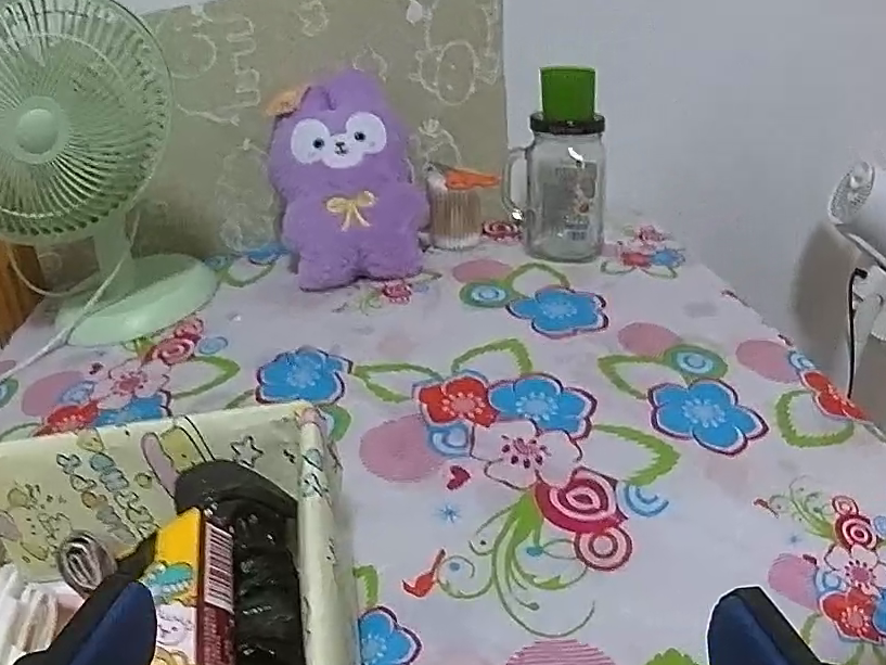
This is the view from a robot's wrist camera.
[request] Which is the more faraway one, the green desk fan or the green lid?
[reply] The green lid
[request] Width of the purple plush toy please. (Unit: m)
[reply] 0.129 m
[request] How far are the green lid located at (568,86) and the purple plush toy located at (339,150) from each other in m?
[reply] 0.222 m
